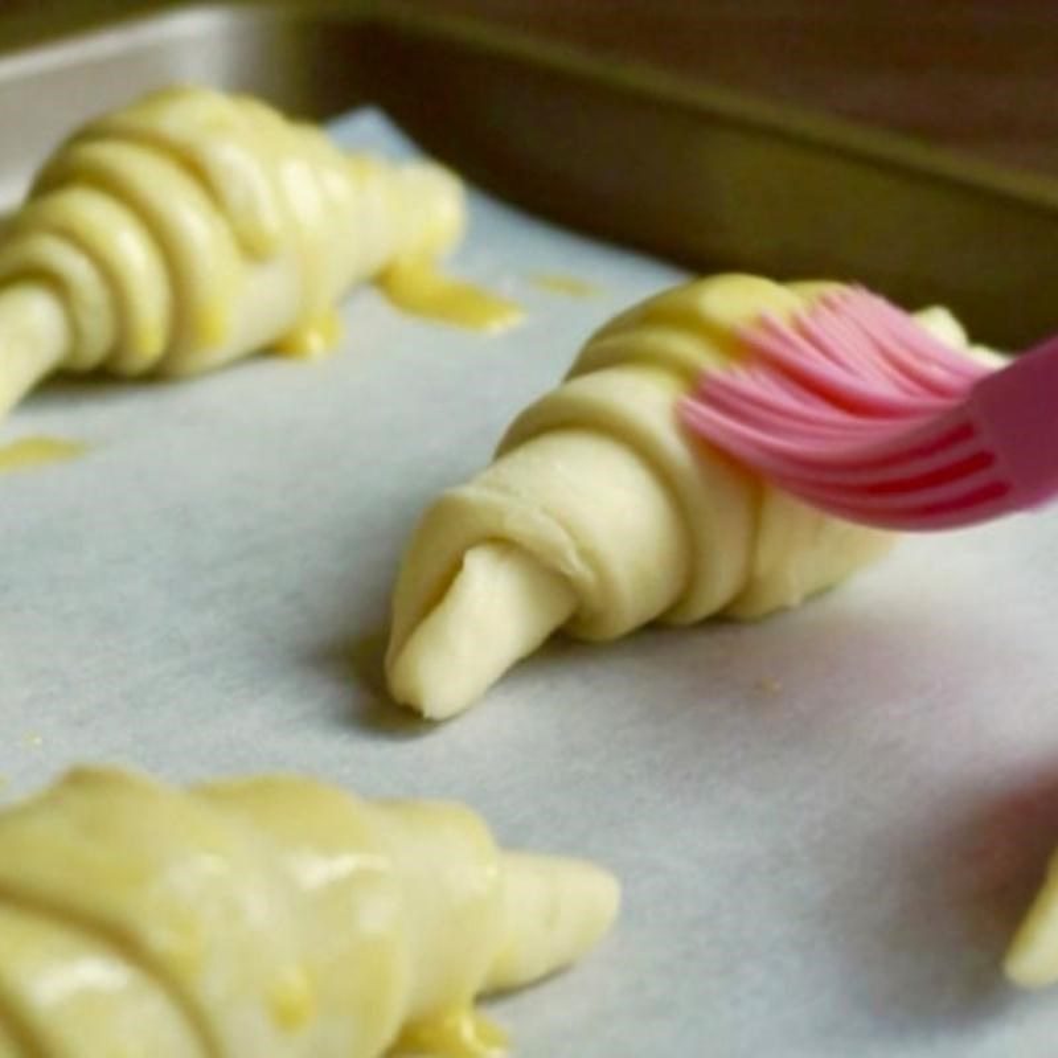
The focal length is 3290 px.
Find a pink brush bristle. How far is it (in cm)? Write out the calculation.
Pixel: (856, 414)
Endpoints: (708, 374), (1009, 483)
Size in the image = sqrt((1009 - 708)^2 + (483 - 374)^2) = 320 px
Actual size ≈ 4.5 cm
Distance from the camera = focal length * actual size / size in the image = 3290 * 4.5 / 320 = 46.3 cm
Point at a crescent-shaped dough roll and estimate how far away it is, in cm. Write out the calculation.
Pixel: (612, 509)
Endpoints: (386, 668), (946, 315)
Size in the image = sqrt((946 - 386)^2 + (668 - 315)^2) = 662 px
Actual size ≈ 9.1 cm
Distance from the camera = focal length * actual size / size in the image = 3290 * 9.1 / 662 = 45.2 cm
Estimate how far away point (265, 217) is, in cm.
53.4
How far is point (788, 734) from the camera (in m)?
0.441
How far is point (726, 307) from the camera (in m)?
0.472
